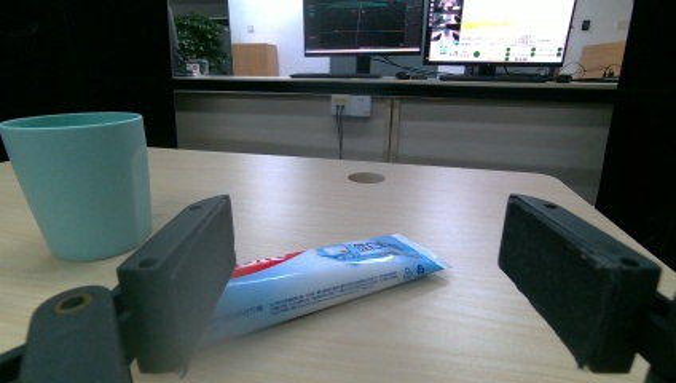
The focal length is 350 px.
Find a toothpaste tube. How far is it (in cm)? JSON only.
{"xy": [284, 286], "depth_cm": 19.0}
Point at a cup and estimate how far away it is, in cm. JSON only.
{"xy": [78, 152], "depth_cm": 22.6}
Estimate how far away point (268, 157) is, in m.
0.560
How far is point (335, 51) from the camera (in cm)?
178.1
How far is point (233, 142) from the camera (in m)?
1.633
